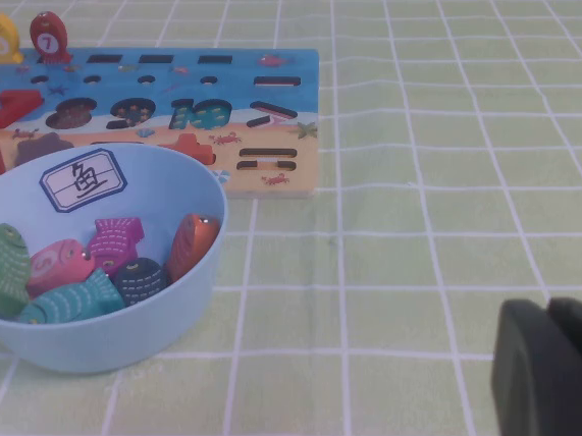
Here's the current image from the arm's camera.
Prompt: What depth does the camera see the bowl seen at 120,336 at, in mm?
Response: 237 millimetres

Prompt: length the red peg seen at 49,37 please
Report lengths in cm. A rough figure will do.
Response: 4 centimetres

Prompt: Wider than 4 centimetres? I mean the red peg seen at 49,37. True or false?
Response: False

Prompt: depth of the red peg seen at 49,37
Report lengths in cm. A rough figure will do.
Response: 46 centimetres

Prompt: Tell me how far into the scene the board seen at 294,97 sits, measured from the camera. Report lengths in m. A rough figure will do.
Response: 0.43 metres

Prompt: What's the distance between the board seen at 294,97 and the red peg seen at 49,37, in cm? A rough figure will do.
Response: 19 centimetres

